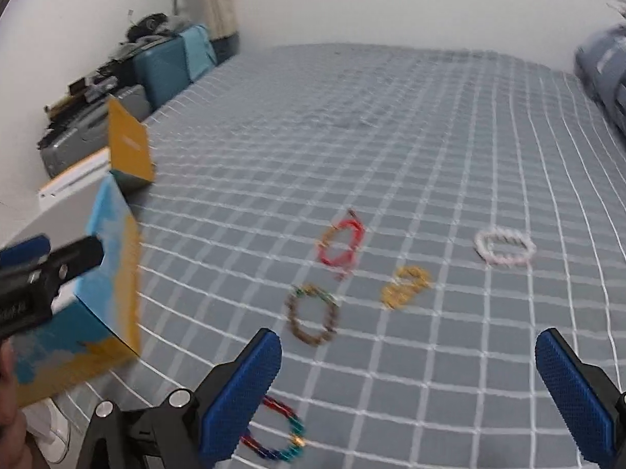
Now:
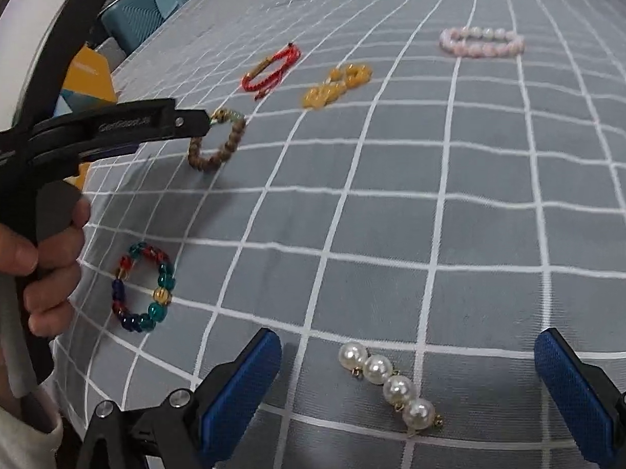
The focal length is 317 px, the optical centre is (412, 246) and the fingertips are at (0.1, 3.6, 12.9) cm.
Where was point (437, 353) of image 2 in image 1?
out of view
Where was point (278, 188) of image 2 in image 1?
[382, 376]
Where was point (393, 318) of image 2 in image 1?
[458, 456]
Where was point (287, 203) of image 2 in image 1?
[389, 387]
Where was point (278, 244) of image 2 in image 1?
[388, 415]
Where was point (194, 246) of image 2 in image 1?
[318, 406]
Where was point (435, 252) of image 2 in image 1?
[479, 423]
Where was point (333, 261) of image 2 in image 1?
[425, 428]
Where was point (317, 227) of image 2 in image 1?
[411, 405]
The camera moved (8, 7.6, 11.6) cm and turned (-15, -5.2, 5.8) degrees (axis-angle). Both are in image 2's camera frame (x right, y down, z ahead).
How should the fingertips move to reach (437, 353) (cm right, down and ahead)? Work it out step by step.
In image 1: out of view, so can't triangulate
Estimated depth ≈ 11.6 cm
Right of the camera ≈ 1.0 cm
Down from the camera ≈ 4.1 cm
From the fingertips = (right, down, depth) − fingertips = (1.0, 4.1, 11.6) − (0.1, 3.6, 12.9) = (0.9, 0.5, -1.3) cm
Between the fingers? yes
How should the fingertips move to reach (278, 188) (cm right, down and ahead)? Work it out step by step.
In image 1: (382, 376)
Lens distortion: small
With the camera's turn undone = (382, 376) rotated by (15, 5.2, -5.8) degrees = (420, 287)
Disparity in x = 420 − 278 = 142 px
Pixels from centre = 420 − 412 = 8 px
Depth = (focal length × move right − pixels from centre × move ahead) / disparity = (317 × 8 − 8 × 11.6) / 142 = (2536 − 92.8) / 142 = 2443.2 / 142 = 17.2 cm
Right of the camera ≈ -7.9 cm
Down from the camera ≈ -3.4 cm
From the fingertips = (right, down, depth) − fingertips = (-7.9, -3.4, 17.2) − (0.1, 3.6, 12.9) = (-8.0, -7.0, 4.3) cm
Between the fingers? no
